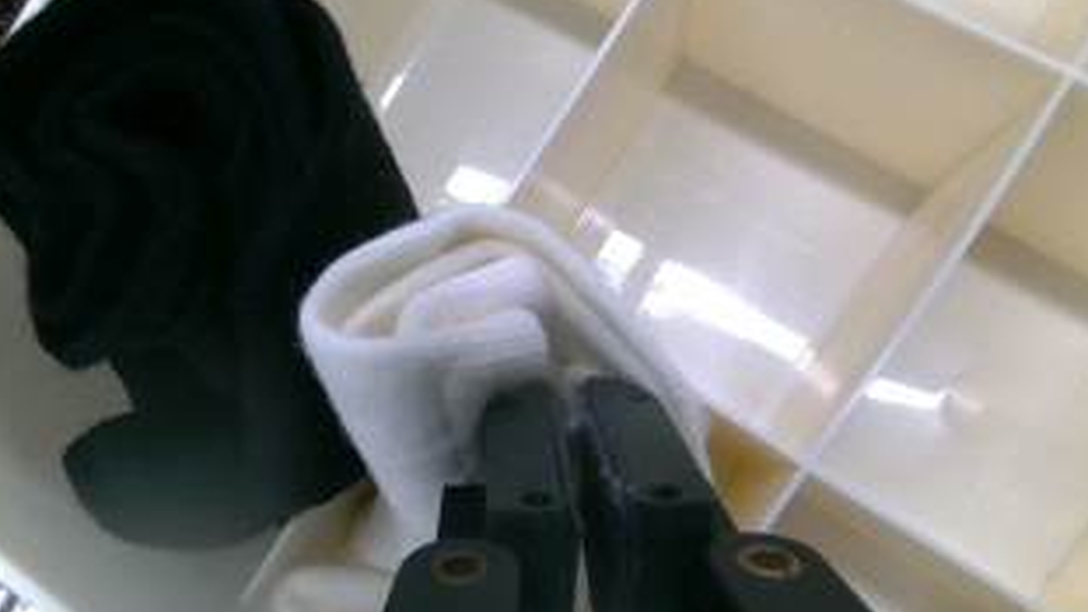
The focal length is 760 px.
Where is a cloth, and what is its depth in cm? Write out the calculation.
Position in the image: (176, 155)
Endpoints: (28, 303), (404, 182)
Size in the image = sqrt((404 - 28)**2 + (303 - 182)**2) = 395 px
Physical size ~ 4.7 cm
Distance = focal length * physical size / size in the image = 760 * 4.7 / 395 = 9.0 cm
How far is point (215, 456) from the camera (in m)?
0.115
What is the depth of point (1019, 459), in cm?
14.2
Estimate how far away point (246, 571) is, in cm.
11.7
